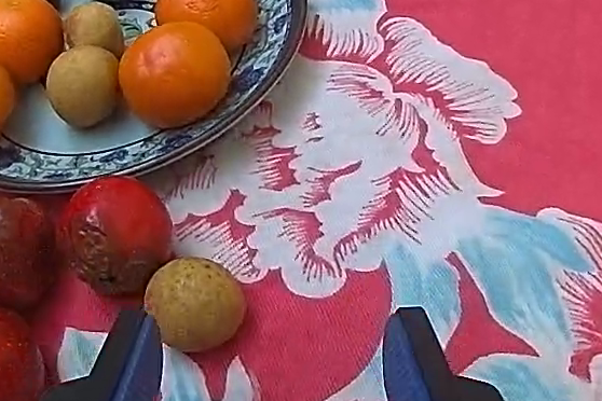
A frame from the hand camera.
With a dark bar growing down from the image's top, would the orange near 175,70 stay uncovered longer than the brownish-yellow round fruit near 193,299?
no
Trimming the image upward from its lower edge, which of the brownish-yellow round fruit near 193,299 or the orange near 175,70 is the first to be trimmed off?
the brownish-yellow round fruit
